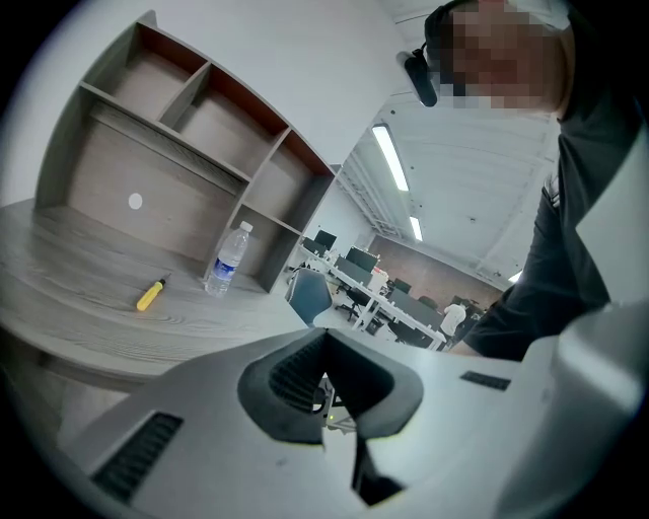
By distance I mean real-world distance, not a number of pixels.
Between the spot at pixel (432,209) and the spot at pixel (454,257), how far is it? Roughly 1.95 m
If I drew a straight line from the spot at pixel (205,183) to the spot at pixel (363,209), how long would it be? Roughly 4.11 m
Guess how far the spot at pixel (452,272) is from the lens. Roughly 3.55 m
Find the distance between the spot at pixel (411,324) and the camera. Roughly 1.85 m
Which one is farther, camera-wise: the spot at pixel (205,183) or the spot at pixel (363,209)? The spot at pixel (363,209)
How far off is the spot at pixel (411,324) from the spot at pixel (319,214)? Roughly 2.99 m
